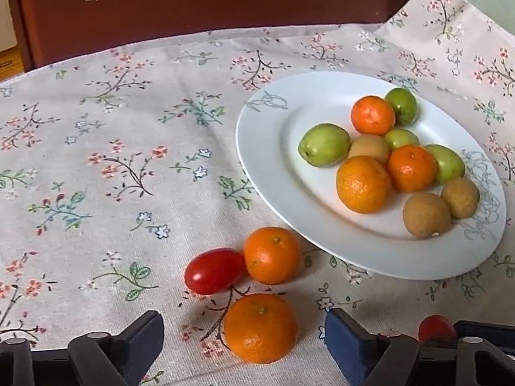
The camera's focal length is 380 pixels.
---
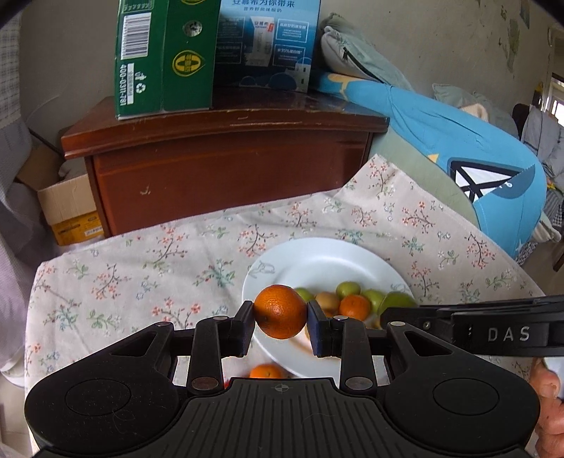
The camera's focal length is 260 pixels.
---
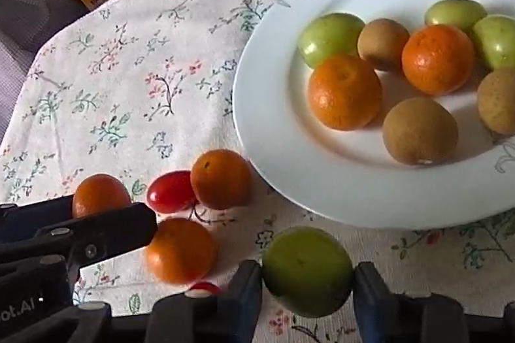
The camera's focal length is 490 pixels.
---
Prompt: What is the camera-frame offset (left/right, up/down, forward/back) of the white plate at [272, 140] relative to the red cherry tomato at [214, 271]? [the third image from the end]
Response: right by 3.2 cm, then up by 8.0 cm, then forward by 7.0 cm

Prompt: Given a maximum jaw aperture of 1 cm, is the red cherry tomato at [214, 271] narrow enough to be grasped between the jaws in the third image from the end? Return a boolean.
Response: false

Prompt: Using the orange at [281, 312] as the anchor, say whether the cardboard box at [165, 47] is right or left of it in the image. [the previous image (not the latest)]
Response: left

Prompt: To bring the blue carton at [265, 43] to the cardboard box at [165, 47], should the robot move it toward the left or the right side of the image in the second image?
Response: left

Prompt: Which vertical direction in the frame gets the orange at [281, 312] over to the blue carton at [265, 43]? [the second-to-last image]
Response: up

